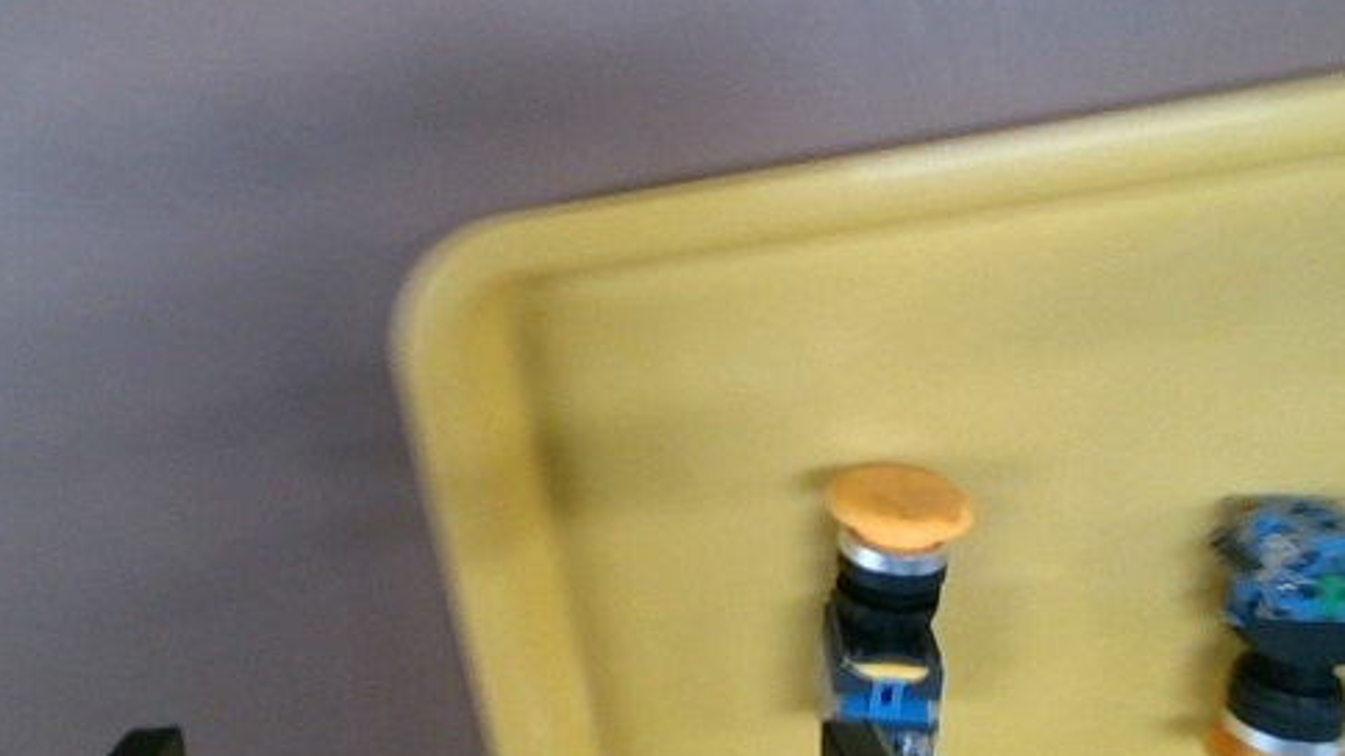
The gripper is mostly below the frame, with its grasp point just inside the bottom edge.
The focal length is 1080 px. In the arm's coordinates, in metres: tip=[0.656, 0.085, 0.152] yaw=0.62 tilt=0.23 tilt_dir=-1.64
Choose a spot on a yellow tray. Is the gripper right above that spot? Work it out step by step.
Yellow tray: pixel (1140, 315)
Going straight down, the gripper lands at: (613, 399)
Gap right in the image ≈ 0.143 m
Gap up in the image ≈ 0.028 m
Image right, in the arm's axes = (cos(yaw), sin(yaw)) = (cos(0.62), sin(0.62)) = (0.814, 0.581)
Image up, in the arm's axes = (-sin(yaw), cos(yaw)) = (-0.581, 0.814)
Move = gap right × image right + gap up × image up = 0.143 × (0.814, 0.581) + 0.028 × (-0.581, 0.814) = (0.100, 0.106) m
New position = tip + move = (0.656, 0.085) + (0.100, 0.106) = (0.756, 0.191) m
Distance to move = √(0.100² + 0.106²) = 0.146 m
Lined up (within 0.02 m)? 0.146 ≥ 0.02, so no
